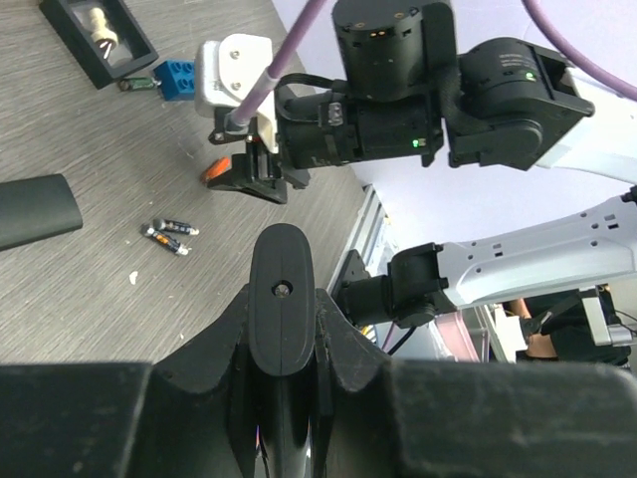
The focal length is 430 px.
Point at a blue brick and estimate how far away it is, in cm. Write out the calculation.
Location: (173, 72)
Endpoints: (174, 61), (174, 100)
Size in the image = 100 - 61 = 39 px
Physical size ≈ 3.4 cm
Distance from the camera = focal length · physical size / size in the image = 430 · 3.4 / 39 = 37.5 cm
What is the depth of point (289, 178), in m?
0.345
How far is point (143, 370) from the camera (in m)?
0.037
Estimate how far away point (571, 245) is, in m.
0.429
